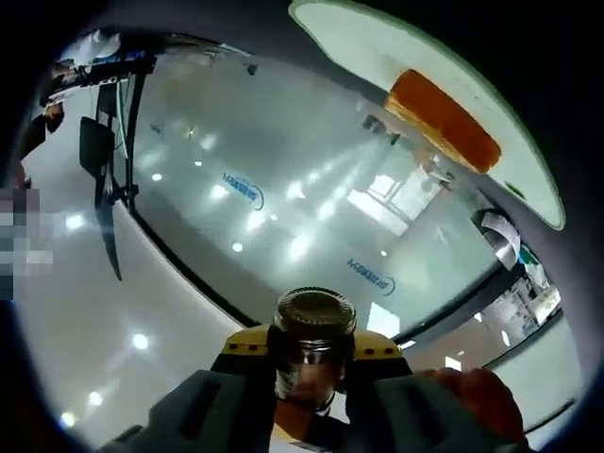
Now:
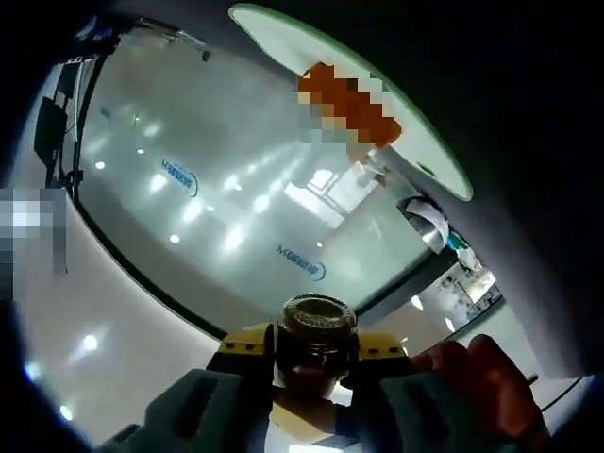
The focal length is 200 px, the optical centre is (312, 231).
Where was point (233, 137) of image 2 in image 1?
[295, 146]
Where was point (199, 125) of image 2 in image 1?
[257, 135]
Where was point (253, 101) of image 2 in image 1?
[311, 108]
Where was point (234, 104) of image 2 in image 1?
[291, 112]
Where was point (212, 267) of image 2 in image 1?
[276, 275]
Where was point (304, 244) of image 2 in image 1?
[370, 255]
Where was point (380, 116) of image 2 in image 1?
[476, 131]
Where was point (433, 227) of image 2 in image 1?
[506, 242]
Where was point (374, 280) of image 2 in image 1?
[440, 293]
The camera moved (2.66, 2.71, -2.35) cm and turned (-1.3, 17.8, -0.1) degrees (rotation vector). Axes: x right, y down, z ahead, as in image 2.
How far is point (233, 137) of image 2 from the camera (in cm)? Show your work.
Match in image 1: (295, 146)
Lens distortion: too large to triangulate
Estimated depth ≈ 62.0 cm
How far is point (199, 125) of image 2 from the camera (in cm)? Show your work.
Match in image 1: (257, 135)
Lens distortion: too large to triangulate
Estimated depth ≈ 59.4 cm
